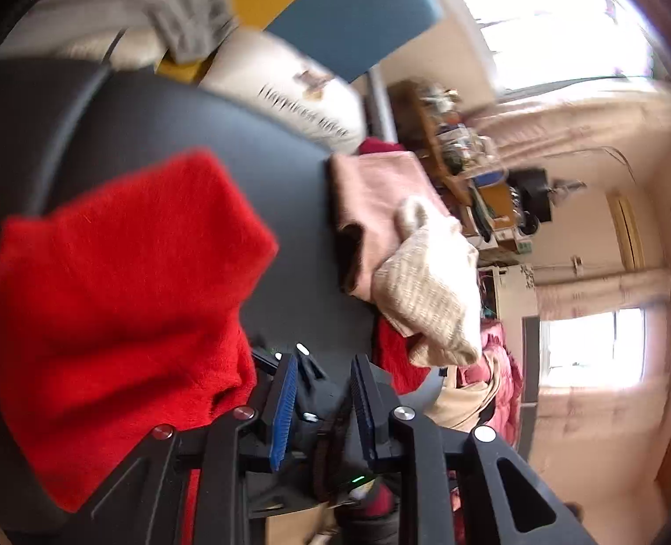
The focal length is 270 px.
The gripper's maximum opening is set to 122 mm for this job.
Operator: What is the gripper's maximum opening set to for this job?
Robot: The gripper's maximum opening is set to 122 mm.
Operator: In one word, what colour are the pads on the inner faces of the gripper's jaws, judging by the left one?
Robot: Blue
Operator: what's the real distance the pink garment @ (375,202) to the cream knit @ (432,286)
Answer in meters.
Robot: Around 0.180 m, point to point.
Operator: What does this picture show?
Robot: A dark gripper reaches over a black sofa with folded clothes and a printed cushion on it, in a room with curtained windows.
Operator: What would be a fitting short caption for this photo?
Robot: Gripper near clothes on a sofa
